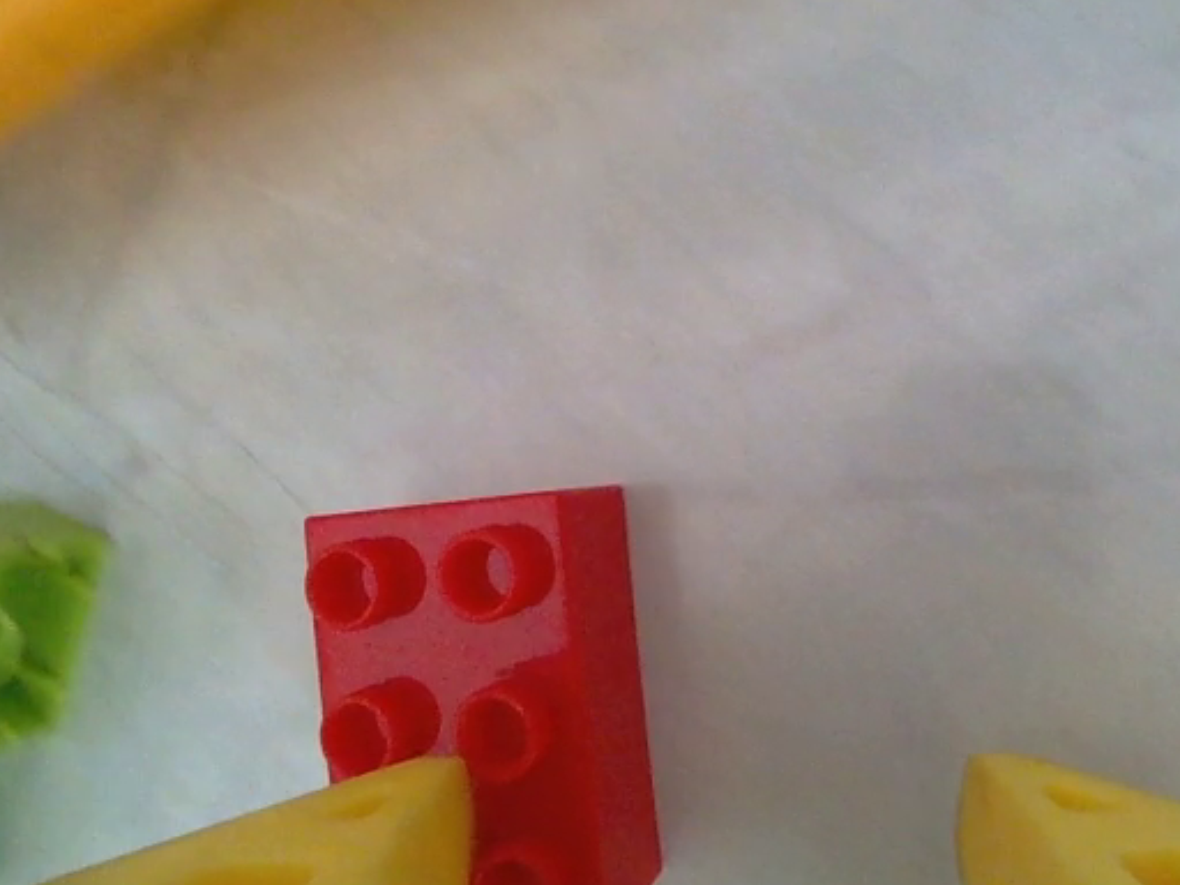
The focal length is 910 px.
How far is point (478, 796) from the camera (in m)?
0.094
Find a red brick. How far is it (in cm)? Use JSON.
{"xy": [480, 701], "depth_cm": 9.1}
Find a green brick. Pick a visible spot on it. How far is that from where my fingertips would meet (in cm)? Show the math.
Where the fingertips would meet: at (713, 803), depth ≈ 9.3 cm
Green brick: at (19, 609), depth ≈ 12.3 cm
Ahead = object depth - fingertip depth = 12.3 - 9.3 = 3.0 cm
Right of the fingertips ≈ -9.5 cm
Down from the fingertips ≈ -1.5 cm
Total distance = √(ahead² + right² + down²) = √(3.0² + (-9.5)² + (-1.5)²) = 10.1 cm
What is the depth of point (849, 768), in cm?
10.4
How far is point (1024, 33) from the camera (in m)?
0.099
